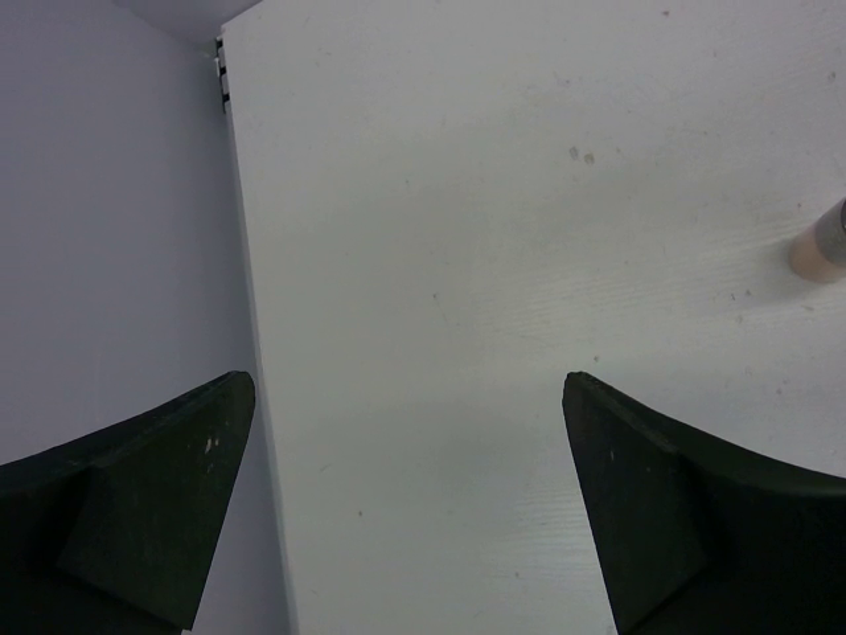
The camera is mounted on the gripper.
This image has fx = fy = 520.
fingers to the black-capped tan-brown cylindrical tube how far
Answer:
I'd put it at 207 millimeters.
